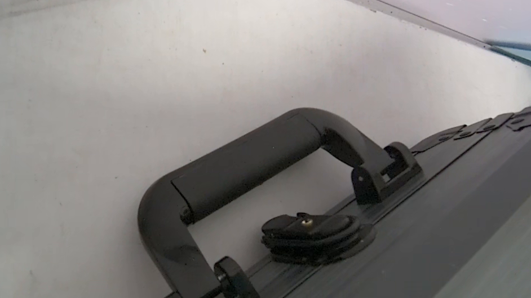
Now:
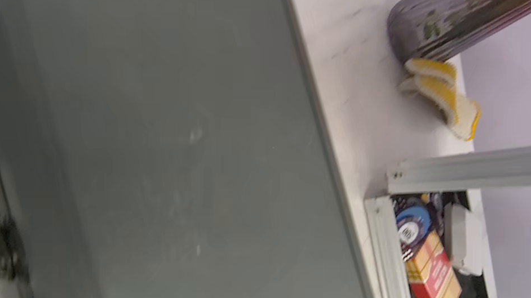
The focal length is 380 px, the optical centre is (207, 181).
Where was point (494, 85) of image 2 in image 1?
out of view
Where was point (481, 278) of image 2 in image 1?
out of view
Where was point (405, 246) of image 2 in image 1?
out of view
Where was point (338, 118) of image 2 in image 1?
out of view
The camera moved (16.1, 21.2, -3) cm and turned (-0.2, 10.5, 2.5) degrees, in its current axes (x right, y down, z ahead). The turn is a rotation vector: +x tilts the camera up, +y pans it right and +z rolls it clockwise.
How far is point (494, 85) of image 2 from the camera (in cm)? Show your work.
In image 1: out of view, so can't triangulate
Depth by eye ≈ 70.1 cm
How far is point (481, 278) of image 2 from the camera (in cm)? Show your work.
In image 1: out of view, so can't triangulate
Depth by eye ≈ 52.6 cm
